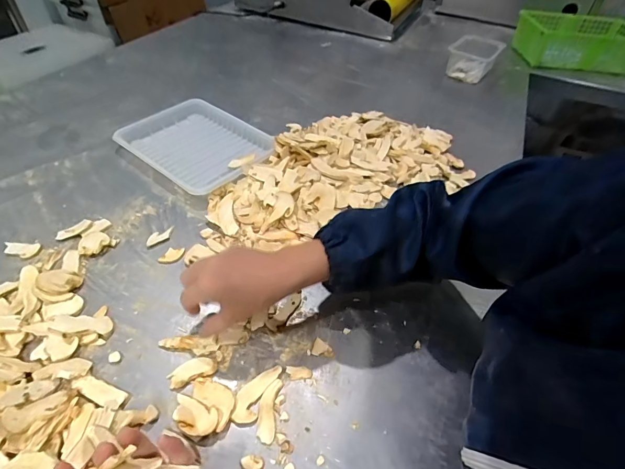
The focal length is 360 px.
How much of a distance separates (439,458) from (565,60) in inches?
45.72

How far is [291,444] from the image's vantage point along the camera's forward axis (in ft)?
1.144

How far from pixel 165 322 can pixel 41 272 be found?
0.613ft

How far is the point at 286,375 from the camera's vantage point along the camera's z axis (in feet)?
1.286

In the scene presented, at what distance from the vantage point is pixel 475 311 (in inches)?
18.73

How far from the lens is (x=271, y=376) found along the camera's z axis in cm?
39.0

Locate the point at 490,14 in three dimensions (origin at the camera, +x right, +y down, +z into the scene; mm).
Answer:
(672, -828, 1356)

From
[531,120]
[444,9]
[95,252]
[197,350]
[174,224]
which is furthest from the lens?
[531,120]

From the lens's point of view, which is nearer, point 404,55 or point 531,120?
point 404,55

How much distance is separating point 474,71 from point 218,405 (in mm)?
994

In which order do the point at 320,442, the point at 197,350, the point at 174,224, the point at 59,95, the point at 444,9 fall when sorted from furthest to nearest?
the point at 444,9
the point at 59,95
the point at 174,224
the point at 197,350
the point at 320,442

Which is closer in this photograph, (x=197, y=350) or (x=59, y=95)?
(x=197, y=350)

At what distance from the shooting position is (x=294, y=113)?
82.7cm

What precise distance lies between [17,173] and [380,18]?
41.89 inches

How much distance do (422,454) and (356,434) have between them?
0.215ft

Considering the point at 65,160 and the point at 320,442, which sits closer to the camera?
the point at 320,442

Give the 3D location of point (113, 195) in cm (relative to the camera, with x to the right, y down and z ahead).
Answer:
(-32.6, -6.4, 59.0)

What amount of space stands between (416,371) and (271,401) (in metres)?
0.165

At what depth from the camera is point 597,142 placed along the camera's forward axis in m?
1.538

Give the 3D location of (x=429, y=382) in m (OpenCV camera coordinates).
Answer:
(0.130, 0.164, 0.398)

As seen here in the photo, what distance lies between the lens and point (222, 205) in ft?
1.858

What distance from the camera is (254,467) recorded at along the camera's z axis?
332 millimetres

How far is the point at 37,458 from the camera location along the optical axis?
30.1cm
